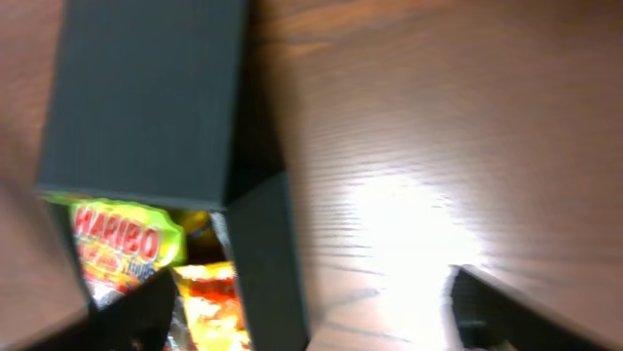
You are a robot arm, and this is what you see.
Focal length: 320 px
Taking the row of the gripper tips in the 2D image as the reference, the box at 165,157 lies above it.
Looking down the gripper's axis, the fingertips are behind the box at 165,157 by 104 mm.
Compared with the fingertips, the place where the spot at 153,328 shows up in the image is lower.
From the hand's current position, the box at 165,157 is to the left.
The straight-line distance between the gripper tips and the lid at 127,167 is 166 mm.
